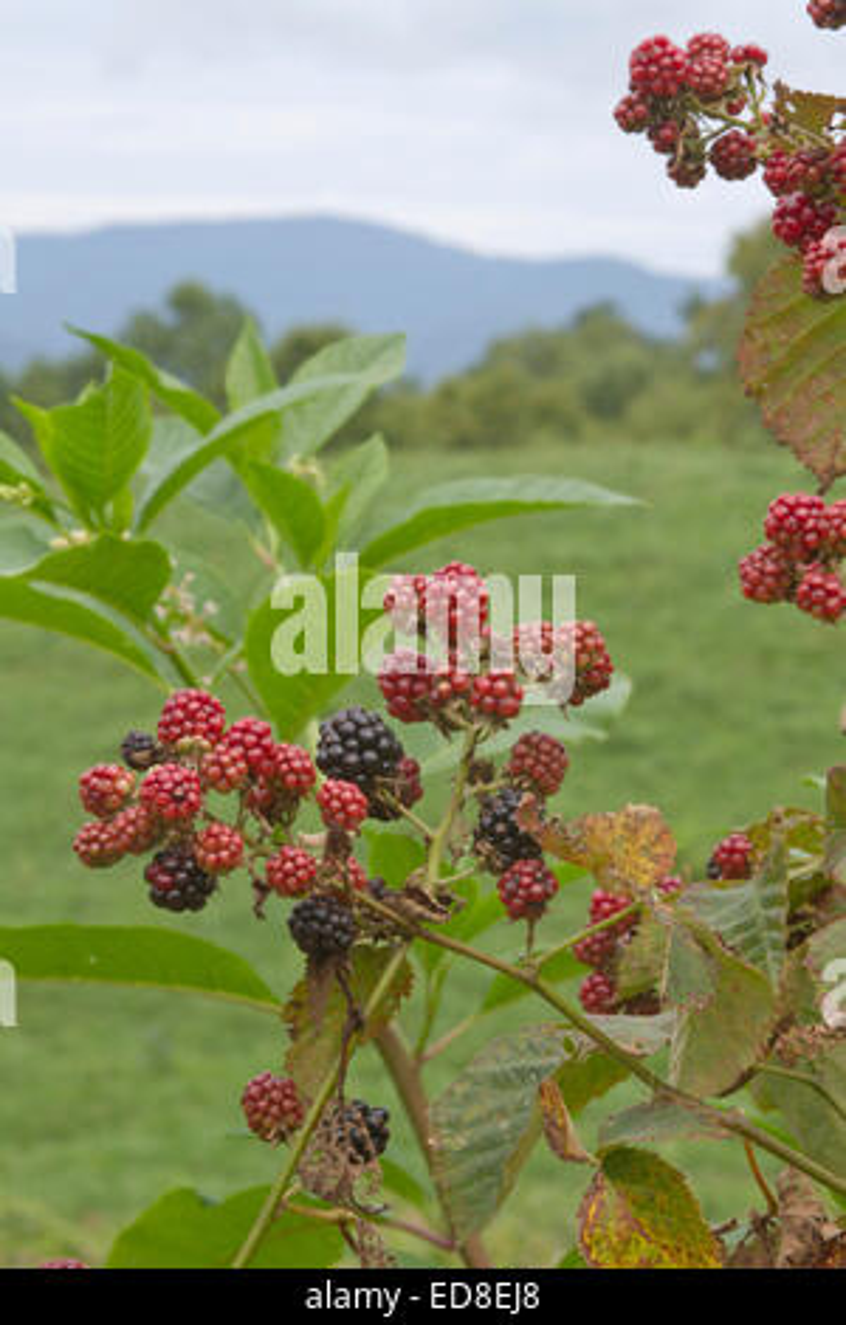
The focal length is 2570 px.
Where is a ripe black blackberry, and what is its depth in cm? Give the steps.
Pixel: (356, 748)
Opposite edges: (320, 737), (399, 762)
Apparent span = sqrt((399 - 320)^2 + (762 - 737)^2) = 83 px
Real span ≈ 1.8 cm
Distance = focal length * real span / apparent span = 2570 * 1.8 / 83 = 55.7 cm
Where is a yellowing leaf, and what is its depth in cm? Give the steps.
Pixel: (613, 847)
Opposite edges: (525, 824), (675, 858)
Apparent span = sqrt((675 - 525)^2 + (858 - 824)^2) = 154 px
Real span ≈ 3.5 cm
Distance = focal length * real span / apparent span = 2570 * 3.5 / 154 = 58.4 cm
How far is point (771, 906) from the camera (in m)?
0.55
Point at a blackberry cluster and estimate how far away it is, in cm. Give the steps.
Pixel: (184, 802)
Opposite edges: (77, 855), (300, 748)
Apparent span = sqrt((300 - 77)^2 + (855 - 748)^2) = 247 px
Real span ≈ 5.4 cm
Distance = focal length * real span / apparent span = 2570 * 5.4 / 247 = 56.2 cm
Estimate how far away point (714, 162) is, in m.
0.60
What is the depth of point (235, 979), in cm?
77.7
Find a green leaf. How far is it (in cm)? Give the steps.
Pixel: (480, 508)
Opposite edges: (365, 548), (630, 497)
Apparent span = sqrt((630 - 365)^2 + (548 - 497)^2) = 270 px
Real span ≈ 8.8 cm
Distance = focal length * real span / apparent span = 2570 * 8.8 / 270 = 83.8 cm
